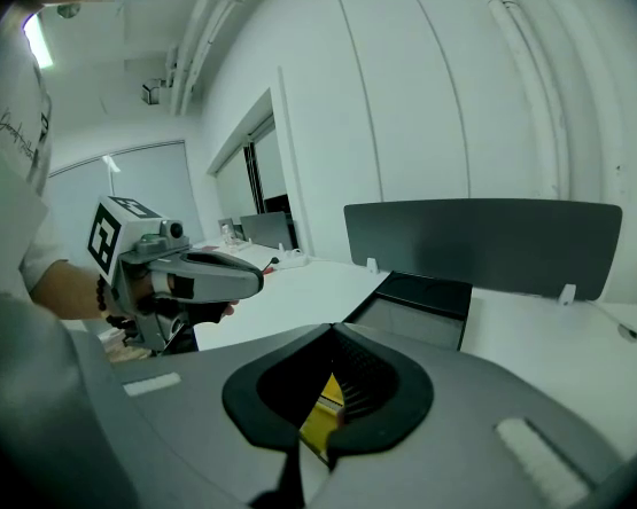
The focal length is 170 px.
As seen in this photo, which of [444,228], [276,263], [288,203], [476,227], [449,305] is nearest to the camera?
[449,305]

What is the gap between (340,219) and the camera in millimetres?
782

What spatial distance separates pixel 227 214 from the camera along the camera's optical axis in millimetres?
2446

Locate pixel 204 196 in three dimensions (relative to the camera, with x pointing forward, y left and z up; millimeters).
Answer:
(2395, 1801, 877)

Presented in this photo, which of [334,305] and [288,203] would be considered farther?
[288,203]

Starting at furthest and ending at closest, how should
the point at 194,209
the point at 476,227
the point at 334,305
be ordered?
the point at 194,209 > the point at 334,305 > the point at 476,227

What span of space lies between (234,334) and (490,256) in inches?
27.63

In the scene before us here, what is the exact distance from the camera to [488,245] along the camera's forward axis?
0.309 metres

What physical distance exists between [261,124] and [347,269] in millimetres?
1388

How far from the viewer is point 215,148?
1760 millimetres

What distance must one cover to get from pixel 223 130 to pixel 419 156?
191.7cm

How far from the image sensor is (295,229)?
1015 millimetres

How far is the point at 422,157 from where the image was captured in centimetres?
44.1

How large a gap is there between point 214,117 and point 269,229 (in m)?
1.799

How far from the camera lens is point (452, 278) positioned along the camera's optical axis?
0.411m

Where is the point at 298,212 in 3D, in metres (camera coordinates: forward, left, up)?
(0.943, 0.110, 0.232)

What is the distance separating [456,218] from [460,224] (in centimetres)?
1.9

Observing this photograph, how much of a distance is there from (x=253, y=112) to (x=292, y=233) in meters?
0.974

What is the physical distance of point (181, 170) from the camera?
2097 millimetres

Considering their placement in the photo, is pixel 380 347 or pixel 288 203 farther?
pixel 288 203

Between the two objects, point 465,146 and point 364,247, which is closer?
point 465,146

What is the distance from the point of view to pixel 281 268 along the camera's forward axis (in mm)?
822

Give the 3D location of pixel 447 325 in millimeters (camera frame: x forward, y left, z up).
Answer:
(253, -225, -131)
